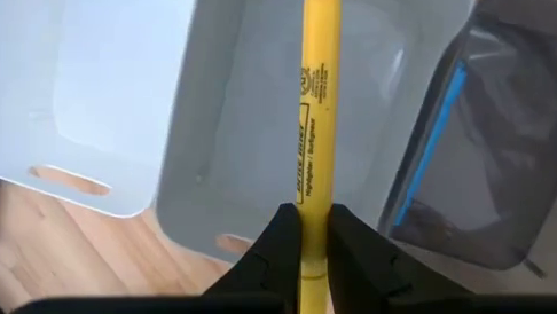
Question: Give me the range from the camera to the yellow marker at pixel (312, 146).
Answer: 9.6 cm

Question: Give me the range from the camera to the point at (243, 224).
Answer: 27.4 cm

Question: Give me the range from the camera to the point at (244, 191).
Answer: 30.0 cm

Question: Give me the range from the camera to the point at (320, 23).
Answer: 8.8 cm

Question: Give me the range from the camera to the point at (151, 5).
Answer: 27.7 cm

